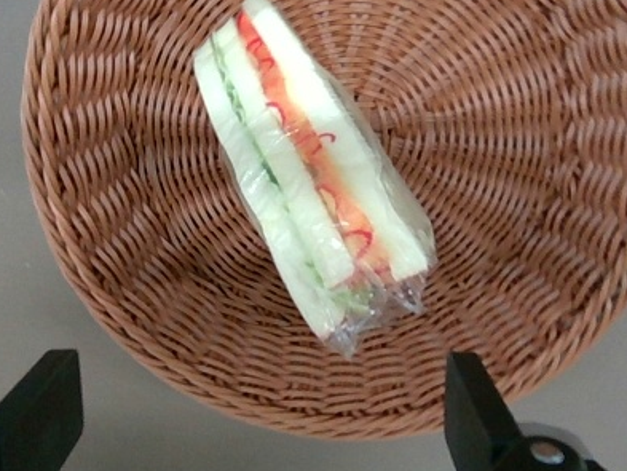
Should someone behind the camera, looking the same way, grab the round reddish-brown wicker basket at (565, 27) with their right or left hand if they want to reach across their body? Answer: Left.
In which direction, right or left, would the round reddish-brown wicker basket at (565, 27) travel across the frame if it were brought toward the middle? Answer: Left.
